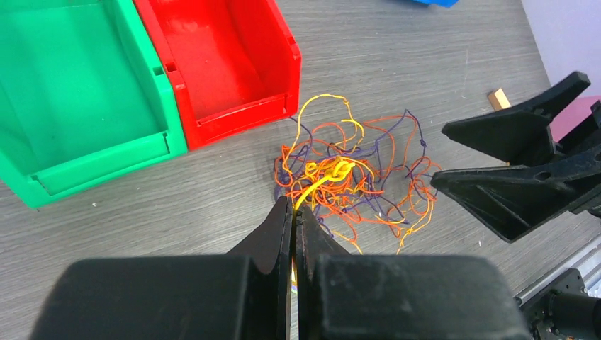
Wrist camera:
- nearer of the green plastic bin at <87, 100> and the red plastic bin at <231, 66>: green plastic bin
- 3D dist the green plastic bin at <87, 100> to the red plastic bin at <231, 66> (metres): 0.14
